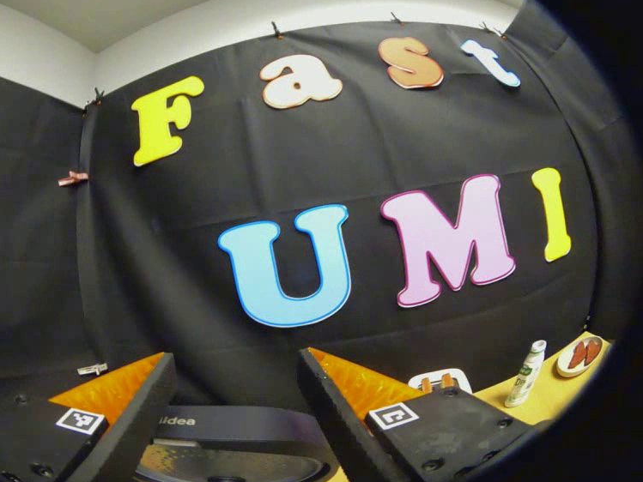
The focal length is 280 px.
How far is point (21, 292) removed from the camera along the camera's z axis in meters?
0.385

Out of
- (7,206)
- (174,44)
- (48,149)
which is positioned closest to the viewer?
(7,206)

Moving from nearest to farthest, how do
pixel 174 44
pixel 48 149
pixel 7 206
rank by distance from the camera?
1. pixel 7 206
2. pixel 48 149
3. pixel 174 44

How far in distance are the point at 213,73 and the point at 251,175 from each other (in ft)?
1.557

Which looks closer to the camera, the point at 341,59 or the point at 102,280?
the point at 102,280

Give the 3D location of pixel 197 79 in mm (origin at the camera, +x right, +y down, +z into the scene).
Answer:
(-374, -632, 714)

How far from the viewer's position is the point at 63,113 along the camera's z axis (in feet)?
1.871

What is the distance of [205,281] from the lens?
670mm

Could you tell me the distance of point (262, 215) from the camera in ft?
2.247

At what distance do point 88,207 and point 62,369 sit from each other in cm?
62.6

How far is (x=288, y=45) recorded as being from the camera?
738mm

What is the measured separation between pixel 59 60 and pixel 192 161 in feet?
4.268

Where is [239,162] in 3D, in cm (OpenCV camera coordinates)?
(-21.8, -24.6, 70.0)

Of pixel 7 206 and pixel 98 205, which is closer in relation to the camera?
pixel 7 206

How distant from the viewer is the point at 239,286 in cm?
66.6

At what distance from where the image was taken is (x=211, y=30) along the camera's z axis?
77.9 centimetres

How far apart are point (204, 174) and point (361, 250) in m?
0.481

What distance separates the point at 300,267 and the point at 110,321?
630 mm

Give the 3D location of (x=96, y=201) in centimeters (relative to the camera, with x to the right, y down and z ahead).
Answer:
(-72.2, -14.2, 66.6)

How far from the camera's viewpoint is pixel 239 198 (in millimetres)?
691

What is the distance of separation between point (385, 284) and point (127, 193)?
79.9cm

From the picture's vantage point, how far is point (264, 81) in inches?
28.41

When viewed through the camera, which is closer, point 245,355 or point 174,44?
point 245,355
